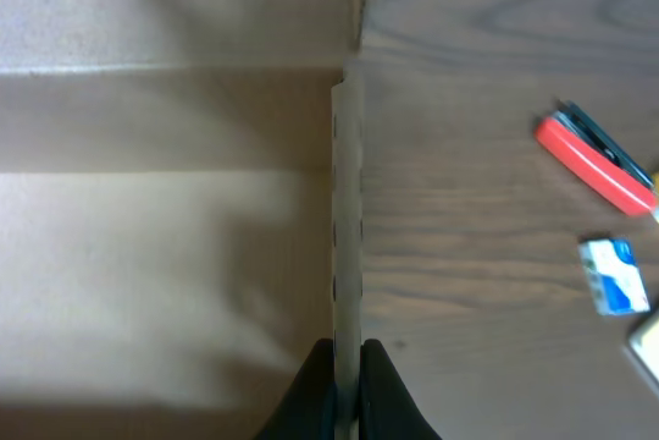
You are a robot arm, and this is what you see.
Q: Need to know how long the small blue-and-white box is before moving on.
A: ~54 mm
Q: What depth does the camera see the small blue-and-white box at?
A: ~289 mm
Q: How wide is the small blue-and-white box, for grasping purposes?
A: ~34 mm
